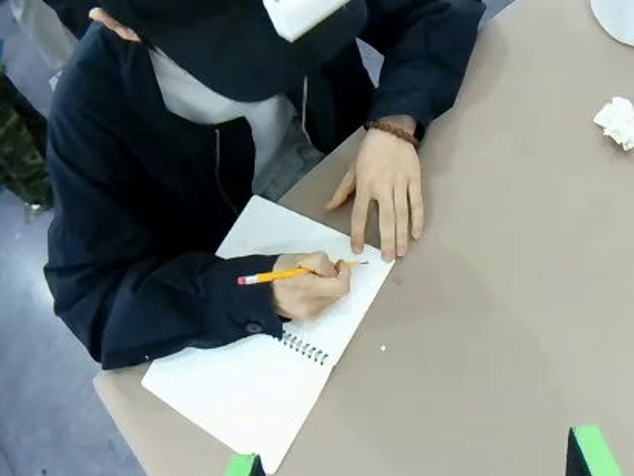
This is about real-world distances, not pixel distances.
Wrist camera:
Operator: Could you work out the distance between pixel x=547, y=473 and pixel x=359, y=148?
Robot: 42.0 centimetres
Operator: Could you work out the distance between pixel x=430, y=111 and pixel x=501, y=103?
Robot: 10.1 centimetres
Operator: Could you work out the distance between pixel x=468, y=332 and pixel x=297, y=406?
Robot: 20.4 centimetres
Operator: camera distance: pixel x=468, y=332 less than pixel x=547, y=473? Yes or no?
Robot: No
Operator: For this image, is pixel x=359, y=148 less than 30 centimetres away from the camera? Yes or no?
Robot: No
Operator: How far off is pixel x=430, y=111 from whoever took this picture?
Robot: 64.8 centimetres
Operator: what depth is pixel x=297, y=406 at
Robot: 58.9 centimetres
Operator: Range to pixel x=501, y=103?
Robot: 66.8 centimetres
